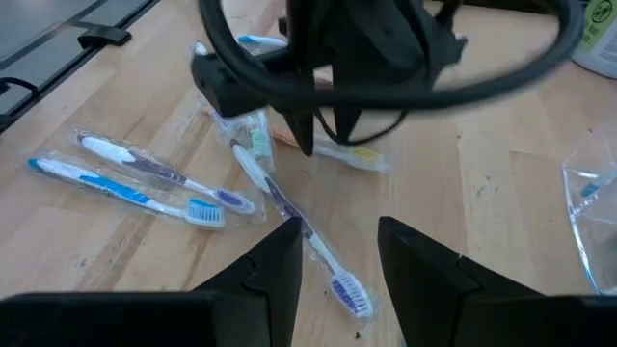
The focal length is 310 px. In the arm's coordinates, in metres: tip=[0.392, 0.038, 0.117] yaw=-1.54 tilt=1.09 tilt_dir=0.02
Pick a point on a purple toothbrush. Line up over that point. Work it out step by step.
Purple toothbrush: pixel (284, 203)
Spot straight below the gripper: (323, 326)
Error right in the picture ≈ -0.028 m
Error up in the picture ≈ 0.085 m
Picture right, in the arm's axes = (cos(yaw), sin(yaw)) = (cos(-1.54), sin(-1.54)) = (0.031, -1.000)
Picture up, in the arm's axes = (-sin(yaw), cos(yaw)) = (1.000, 0.031)
Move = error right × picture right + error up × picture up = -0.028 × (0.031, -1.000) + 0.085 × (1.000, 0.031) = (0.084, 0.031) m
Target = tip + move = (0.392, 0.038) + (0.084, 0.031) = (0.476, 0.069) m
Distance to move = √(0.084² + 0.031²) = 0.090 m
Lined up to begin with (within 0.02 m)? 0.090 ≥ 0.02, so no
